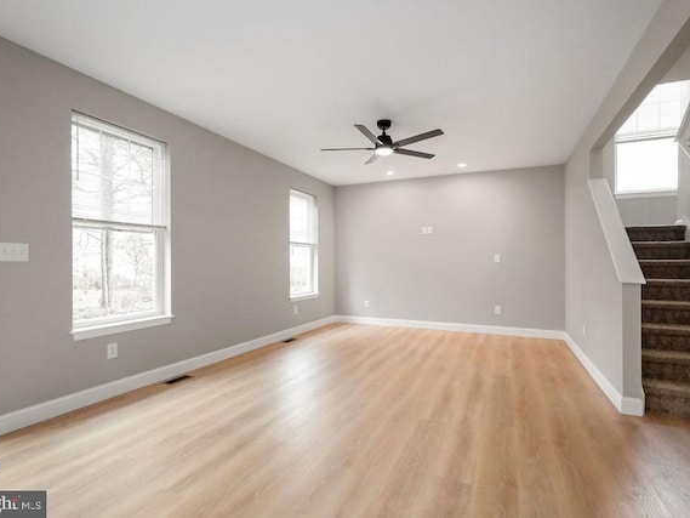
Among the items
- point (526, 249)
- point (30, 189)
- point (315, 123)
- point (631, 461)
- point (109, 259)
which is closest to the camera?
point (631, 461)

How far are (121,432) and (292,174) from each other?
420cm

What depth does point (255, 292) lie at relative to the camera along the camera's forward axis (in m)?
4.90

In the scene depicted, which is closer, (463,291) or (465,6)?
(465,6)

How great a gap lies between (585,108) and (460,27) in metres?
1.95

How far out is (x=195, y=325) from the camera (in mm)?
4012

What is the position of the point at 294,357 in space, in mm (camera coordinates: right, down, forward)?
(-624, 1207, 4487)

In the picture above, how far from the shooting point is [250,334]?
4813mm

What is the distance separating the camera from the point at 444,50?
2569mm

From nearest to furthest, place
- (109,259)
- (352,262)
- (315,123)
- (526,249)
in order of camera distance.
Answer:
(109,259)
(315,123)
(526,249)
(352,262)

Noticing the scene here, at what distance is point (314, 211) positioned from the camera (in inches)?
257

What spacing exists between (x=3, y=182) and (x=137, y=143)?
120cm

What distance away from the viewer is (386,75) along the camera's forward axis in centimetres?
294

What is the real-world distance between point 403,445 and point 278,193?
4018mm

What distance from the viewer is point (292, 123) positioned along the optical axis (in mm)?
3960

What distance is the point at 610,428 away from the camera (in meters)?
2.53

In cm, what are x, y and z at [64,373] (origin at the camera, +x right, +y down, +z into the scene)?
(-217, 88, 285)

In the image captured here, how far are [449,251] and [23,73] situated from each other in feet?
18.0

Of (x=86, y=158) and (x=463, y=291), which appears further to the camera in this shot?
(x=463, y=291)

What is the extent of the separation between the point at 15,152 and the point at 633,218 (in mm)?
7279

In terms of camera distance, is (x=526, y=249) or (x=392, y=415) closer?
(x=392, y=415)

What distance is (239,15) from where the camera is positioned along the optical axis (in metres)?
2.25

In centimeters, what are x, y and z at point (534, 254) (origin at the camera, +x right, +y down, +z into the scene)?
(293, -8, 560)
